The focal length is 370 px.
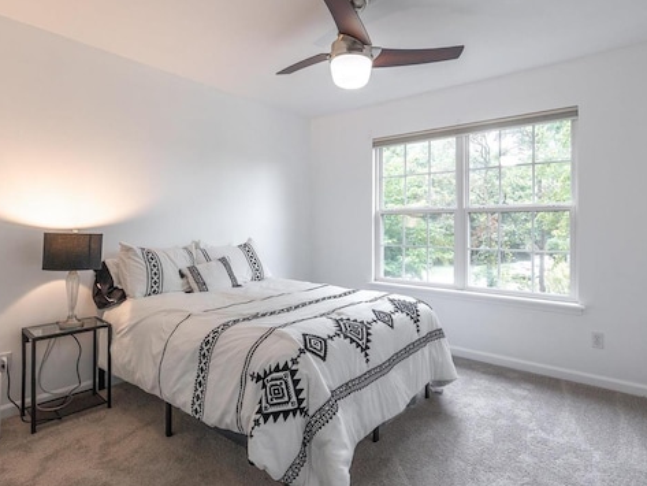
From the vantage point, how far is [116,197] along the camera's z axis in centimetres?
294

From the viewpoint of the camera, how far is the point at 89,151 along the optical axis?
2787 millimetres

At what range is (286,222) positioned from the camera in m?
4.30

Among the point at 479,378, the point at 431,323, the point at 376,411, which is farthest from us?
the point at 479,378

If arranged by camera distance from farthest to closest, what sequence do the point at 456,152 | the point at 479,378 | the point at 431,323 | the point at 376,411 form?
1. the point at 456,152
2. the point at 479,378
3. the point at 431,323
4. the point at 376,411

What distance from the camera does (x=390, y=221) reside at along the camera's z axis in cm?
396

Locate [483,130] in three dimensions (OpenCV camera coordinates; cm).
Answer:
(141, -99, 323)

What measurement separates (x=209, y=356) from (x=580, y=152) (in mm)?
2959

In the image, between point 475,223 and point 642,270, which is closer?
point 642,270

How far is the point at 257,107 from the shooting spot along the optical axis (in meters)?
3.93

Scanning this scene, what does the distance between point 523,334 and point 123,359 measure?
9.76 feet

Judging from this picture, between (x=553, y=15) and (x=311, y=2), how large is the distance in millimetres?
1466

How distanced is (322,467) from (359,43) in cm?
196

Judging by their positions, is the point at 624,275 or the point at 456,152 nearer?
the point at 624,275

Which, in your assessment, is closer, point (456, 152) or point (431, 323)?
point (431, 323)

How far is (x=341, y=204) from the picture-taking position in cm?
424

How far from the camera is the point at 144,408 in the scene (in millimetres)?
2489

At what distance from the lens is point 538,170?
3.04 metres

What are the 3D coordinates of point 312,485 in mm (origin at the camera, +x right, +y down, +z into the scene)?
(-41, 965, 1491)

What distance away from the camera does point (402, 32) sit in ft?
7.96

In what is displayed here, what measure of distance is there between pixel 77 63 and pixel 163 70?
2.08ft

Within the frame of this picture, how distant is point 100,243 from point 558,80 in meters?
3.54

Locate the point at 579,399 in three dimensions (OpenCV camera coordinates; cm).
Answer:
(177, 108, 252)
